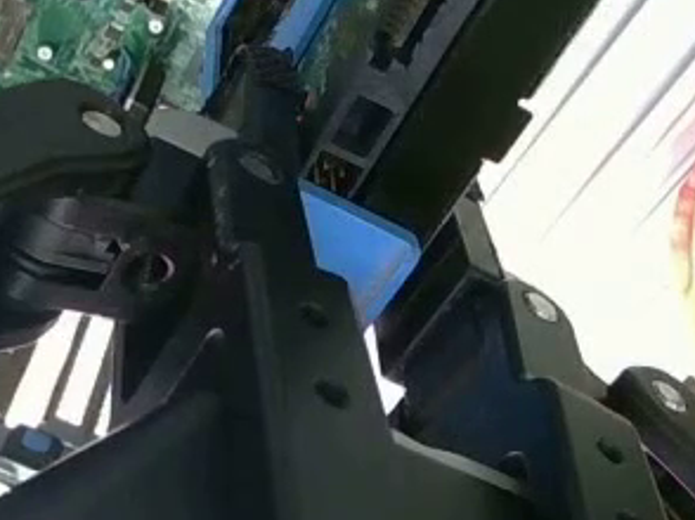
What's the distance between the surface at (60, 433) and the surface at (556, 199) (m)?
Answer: approx 0.284 meters
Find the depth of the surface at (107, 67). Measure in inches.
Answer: The surface at (107, 67) sits about 17.3 inches away.
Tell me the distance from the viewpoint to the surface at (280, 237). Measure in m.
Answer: It's about 0.102 meters away.
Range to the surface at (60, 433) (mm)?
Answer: Roughly 443 millimeters.
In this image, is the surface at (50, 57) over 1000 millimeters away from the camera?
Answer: no
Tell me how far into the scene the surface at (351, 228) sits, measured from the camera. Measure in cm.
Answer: It's 12.3 centimeters away.
